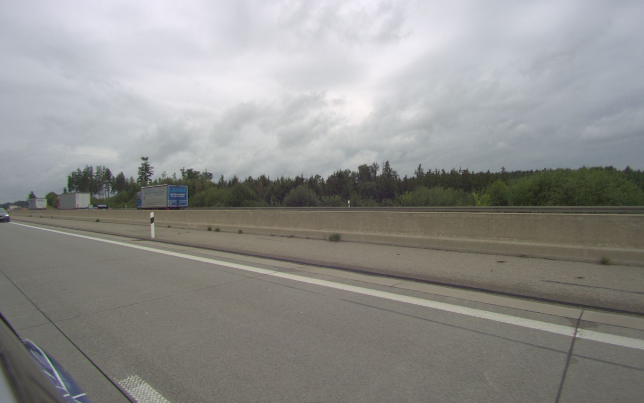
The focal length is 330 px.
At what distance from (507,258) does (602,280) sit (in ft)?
5.68

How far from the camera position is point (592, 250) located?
6.32 m

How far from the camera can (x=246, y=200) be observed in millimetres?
79124

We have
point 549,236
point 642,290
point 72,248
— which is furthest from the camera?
point 72,248

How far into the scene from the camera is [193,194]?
130 ft

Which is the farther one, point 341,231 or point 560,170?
point 560,170

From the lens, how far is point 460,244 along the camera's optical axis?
785cm

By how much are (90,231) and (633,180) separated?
170 ft

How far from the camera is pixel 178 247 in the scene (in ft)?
39.1

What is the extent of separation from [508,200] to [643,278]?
44.0 m

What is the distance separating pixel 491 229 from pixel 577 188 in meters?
37.7

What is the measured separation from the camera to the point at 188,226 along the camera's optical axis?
16258mm

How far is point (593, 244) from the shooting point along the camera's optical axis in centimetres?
634

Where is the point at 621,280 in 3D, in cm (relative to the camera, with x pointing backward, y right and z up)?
(-533, 484, -124)

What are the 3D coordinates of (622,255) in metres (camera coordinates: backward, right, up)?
(-5.99, 5.47, -0.96)

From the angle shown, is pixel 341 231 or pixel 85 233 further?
pixel 85 233

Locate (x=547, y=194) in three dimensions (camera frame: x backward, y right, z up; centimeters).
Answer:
(-4055, 2797, 70)

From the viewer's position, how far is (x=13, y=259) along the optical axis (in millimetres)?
9428

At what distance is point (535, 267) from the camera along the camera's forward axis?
6241 millimetres

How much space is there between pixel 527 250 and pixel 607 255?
4.09 ft

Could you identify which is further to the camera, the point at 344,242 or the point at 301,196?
the point at 301,196

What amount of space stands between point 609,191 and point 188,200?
45768mm

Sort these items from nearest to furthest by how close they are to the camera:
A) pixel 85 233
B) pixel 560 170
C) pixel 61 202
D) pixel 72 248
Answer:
pixel 72 248 → pixel 85 233 → pixel 560 170 → pixel 61 202
